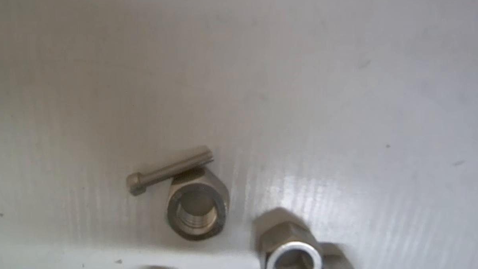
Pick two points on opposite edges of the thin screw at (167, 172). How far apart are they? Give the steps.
Real size ≈ 3.6 cm
Edge pixels: (127, 187), (212, 156)
Size in pixels = √((212 − 127)² + (187 − 156)²) = 90 px
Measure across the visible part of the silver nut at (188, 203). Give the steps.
Real size ≈ 2.3 cm
Edge pixels: (166, 203), (228, 203)
Size in pixels = 228 − 166 = 62 px
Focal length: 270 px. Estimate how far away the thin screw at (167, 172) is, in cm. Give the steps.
Depth = focal length × real size ÷ size in pixels = 270 × 3.6 ÷ 90 = 10.8 cm
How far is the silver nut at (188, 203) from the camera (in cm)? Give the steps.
Depth = focal length × real size ÷ size in pixels = 270 × 2.3 ÷ 62 = 10.0 cm
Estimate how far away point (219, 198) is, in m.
0.099
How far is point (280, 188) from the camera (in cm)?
11.1
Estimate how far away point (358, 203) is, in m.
0.113
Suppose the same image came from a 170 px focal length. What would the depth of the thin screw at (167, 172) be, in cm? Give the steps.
Depth = focal length × real size ÷ size in pixels = 170 × 3.6 ÷ 90 = 6.8 cm
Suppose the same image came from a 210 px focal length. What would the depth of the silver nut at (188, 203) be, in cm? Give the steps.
Depth = focal length × real size ÷ size in pixels = 210 × 2.3 ÷ 62 = 7.8 cm
